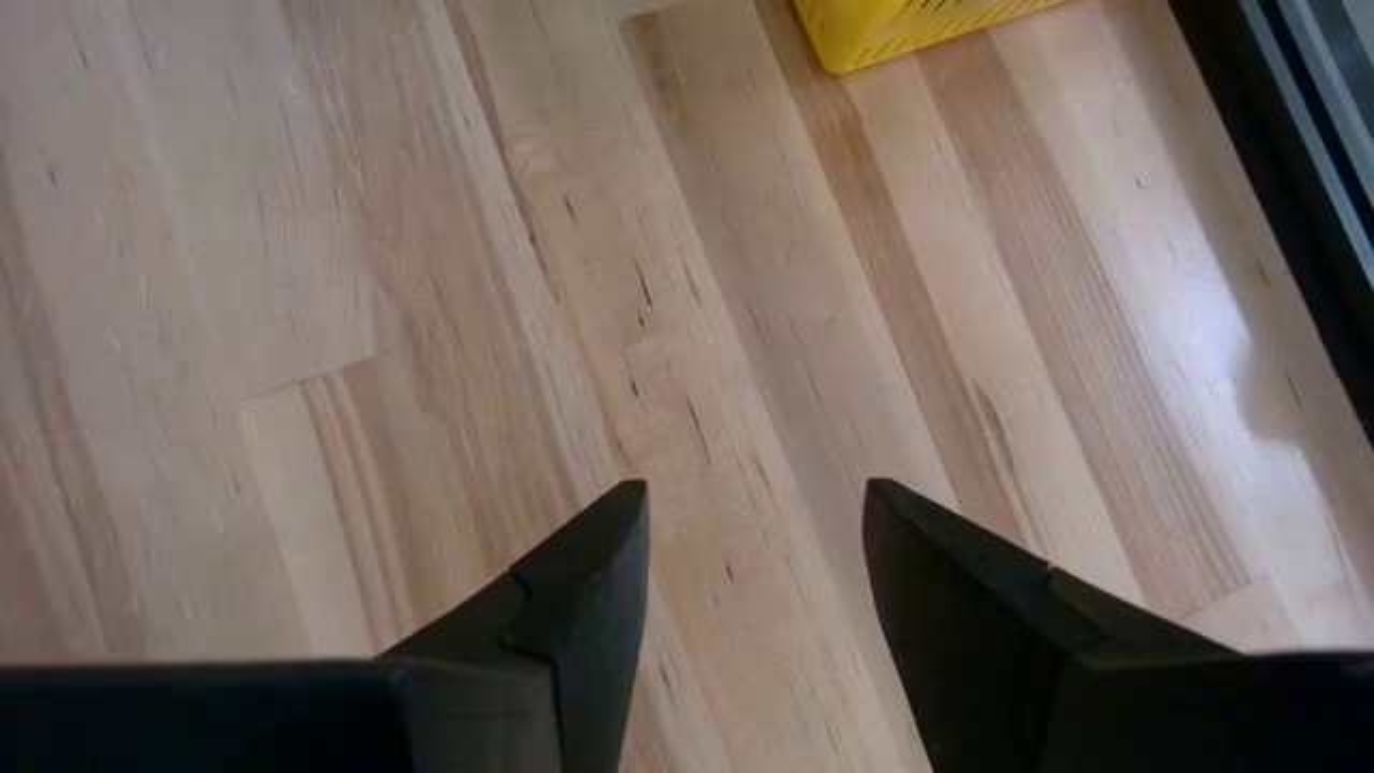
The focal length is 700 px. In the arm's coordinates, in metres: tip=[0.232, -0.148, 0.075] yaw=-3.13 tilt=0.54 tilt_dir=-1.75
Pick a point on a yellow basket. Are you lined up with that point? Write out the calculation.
Yellow basket: at (870, 39)
Going straight down, the gripper lands at: (705, 509)
Error right in the image ~ 0.044 m
Error up in the image ~ 0.131 m
Image right, in the arm's axes = (cos(yaw), sin(yaw)) = (cos(-3.13), sin(-3.13)) = (-1.000, -0.012)
Image up, in the arm's axes = (-sin(yaw), cos(yaw)) = (0.012, -1.000)
Move = error right * image right + error up * image up = 0.044 * (-1.000, -0.012) + 0.131 * (0.012, -1.000) = (-0.042, -0.132) m
Target = tip + move = (0.232, -0.148) + (-0.042, -0.132) = (0.190, -0.280) m
Length of the move = sqrt((-0.042)**2 + (-0.132)**2) = 0.139 m
Lined up (within 0.02 m)? 0.139 >= 0.02, so no
